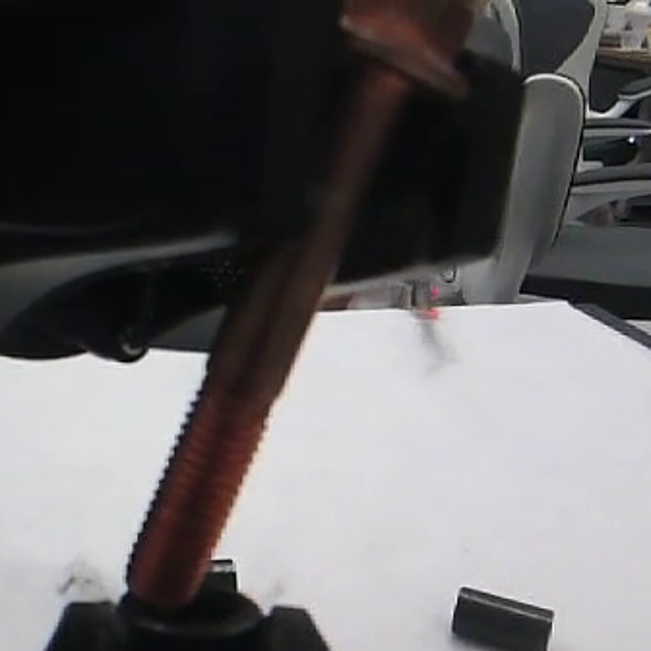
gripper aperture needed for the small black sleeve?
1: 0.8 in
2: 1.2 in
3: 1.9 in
1
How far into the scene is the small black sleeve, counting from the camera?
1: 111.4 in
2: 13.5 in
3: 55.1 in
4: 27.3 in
2
